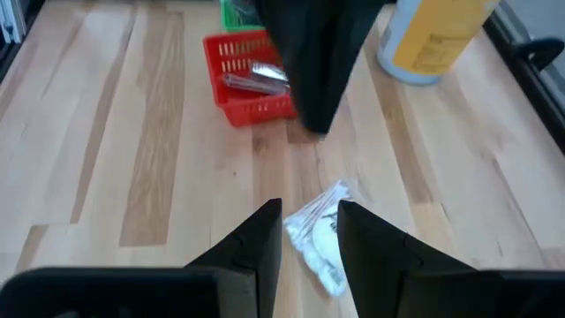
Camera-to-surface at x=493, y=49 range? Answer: Its depth is about 18.3 inches.
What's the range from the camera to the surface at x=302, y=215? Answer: Somewhere near 11.8 inches.
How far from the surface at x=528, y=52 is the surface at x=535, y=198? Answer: About 9.6 inches apart.
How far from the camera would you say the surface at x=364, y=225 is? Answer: Looks like 3.2 inches.
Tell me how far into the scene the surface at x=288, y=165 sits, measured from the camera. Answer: About 13.3 inches.
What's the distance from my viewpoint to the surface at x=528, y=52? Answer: That's 17.0 inches.
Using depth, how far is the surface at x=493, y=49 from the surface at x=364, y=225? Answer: I'd say 21.4 inches.
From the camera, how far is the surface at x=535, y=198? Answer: 13.2 inches, roughly.
